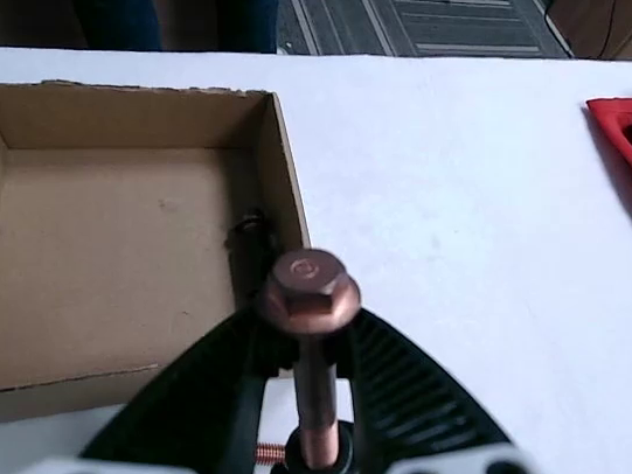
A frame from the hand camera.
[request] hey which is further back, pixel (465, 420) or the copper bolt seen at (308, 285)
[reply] the copper bolt seen at (308, 285)
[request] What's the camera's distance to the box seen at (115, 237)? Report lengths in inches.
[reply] 11.8 in
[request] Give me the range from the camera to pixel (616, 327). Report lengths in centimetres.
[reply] 34.6 cm
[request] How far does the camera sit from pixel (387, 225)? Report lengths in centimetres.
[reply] 34.4 cm
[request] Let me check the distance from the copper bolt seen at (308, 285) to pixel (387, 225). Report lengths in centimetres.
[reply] 23.9 cm
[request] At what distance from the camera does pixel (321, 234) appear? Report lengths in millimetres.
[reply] 330 mm
